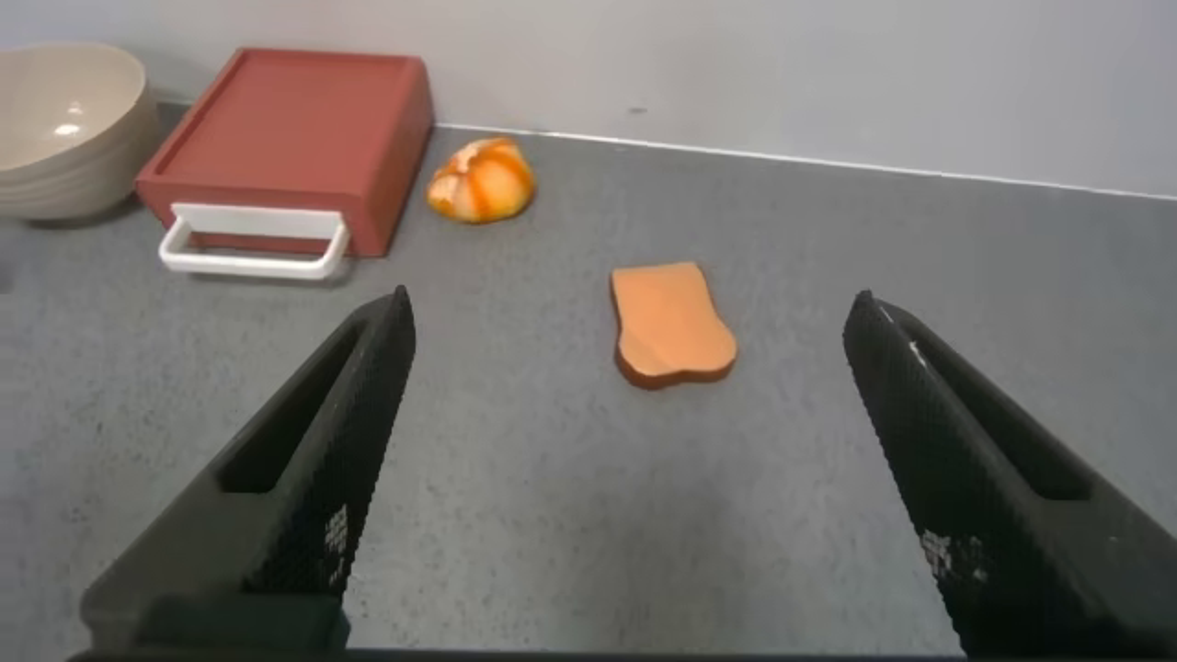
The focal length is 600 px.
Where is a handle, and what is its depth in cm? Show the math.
Pixel: (304, 223)
Edge pixels: (167, 236), (345, 246)
Size in the image = sqrt((345 - 167)^2 + (246 - 236)^2) = 178 px
Physical size: about 15.5 cm
Distance = focal length * physical size / size in the image = 600 * 15.5 / 178 = 52.2 cm
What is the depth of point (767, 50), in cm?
57.0
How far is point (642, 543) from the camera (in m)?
0.407
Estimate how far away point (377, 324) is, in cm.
11.1
